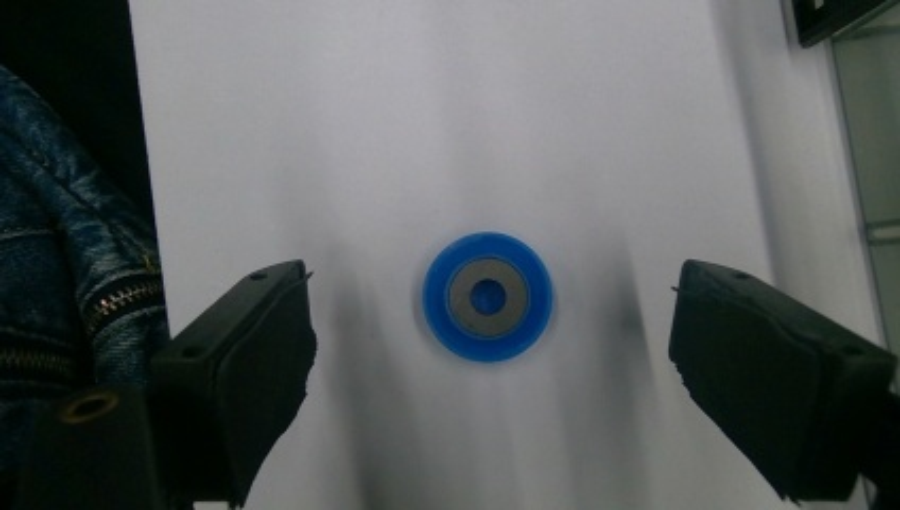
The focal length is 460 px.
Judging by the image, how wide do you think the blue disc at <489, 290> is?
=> 2.9 centimeters
